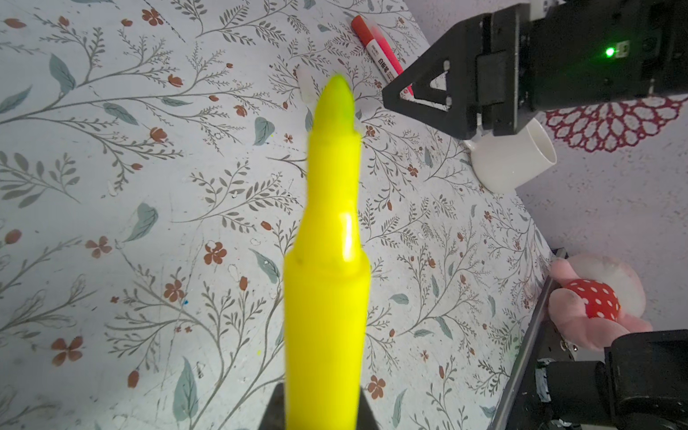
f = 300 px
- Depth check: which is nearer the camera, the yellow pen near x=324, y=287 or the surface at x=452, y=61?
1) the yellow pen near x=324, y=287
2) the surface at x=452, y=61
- 1)
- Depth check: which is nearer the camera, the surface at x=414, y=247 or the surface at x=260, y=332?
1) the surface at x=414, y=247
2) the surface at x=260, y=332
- 2)
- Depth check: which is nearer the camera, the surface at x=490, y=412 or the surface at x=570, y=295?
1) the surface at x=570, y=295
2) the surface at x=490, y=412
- 2)
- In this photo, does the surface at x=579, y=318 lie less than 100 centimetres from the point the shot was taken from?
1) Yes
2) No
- 1)
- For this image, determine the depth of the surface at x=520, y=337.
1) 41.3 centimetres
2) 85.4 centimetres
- 1)
